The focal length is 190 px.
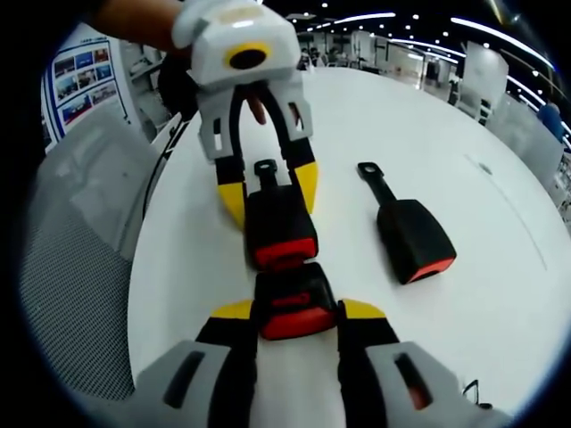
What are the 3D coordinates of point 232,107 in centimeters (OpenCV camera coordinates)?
(-5.0, -9.2, 13.0)

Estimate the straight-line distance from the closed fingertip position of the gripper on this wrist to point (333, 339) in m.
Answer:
0.036

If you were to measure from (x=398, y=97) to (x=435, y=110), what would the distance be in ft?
0.514

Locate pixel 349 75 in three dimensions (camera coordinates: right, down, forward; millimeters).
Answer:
(339, -856, 844)

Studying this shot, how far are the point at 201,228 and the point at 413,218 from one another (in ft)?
0.651

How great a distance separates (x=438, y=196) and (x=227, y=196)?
0.779ft

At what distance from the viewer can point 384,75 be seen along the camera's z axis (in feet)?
12.502

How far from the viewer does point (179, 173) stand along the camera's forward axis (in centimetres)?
25.1

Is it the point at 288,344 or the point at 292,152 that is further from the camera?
the point at 292,152

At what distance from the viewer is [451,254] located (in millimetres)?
104

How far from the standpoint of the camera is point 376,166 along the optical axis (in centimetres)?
21.2

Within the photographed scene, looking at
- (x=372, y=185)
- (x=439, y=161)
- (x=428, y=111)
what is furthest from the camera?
(x=428, y=111)

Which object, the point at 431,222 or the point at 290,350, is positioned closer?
the point at 290,350

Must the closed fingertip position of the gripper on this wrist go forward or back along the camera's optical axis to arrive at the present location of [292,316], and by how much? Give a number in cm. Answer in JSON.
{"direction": "back", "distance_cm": 2.5}

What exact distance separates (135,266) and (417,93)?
1.176 metres

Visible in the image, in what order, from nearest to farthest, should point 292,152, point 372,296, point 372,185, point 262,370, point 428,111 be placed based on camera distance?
point 262,370 → point 372,296 → point 292,152 → point 372,185 → point 428,111

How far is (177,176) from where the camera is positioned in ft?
0.811

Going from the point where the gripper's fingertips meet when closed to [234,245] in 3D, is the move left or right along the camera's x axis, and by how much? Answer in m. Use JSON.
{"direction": "left", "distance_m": 0.056}

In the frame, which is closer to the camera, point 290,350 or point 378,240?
point 290,350

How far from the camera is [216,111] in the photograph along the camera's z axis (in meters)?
0.125

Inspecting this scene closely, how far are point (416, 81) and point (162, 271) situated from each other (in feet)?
20.772

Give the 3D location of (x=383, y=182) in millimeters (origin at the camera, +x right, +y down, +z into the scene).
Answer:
(103, -41, 193)

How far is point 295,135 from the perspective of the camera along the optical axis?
146 millimetres

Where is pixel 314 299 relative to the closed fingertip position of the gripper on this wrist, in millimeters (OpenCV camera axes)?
(9, -13, -20)

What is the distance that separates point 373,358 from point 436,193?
219 mm

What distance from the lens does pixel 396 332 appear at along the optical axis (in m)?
0.102

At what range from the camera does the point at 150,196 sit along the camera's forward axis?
0.745ft
